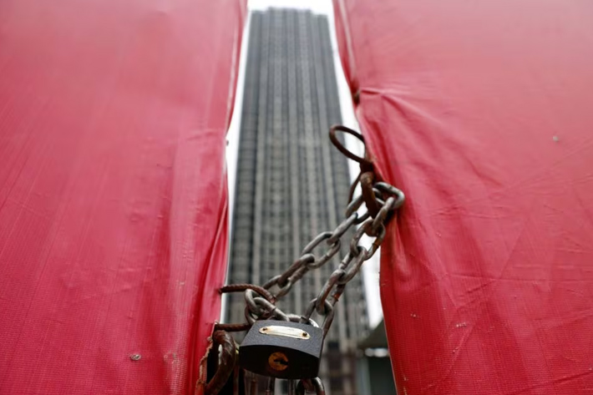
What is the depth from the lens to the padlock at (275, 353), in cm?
28.7
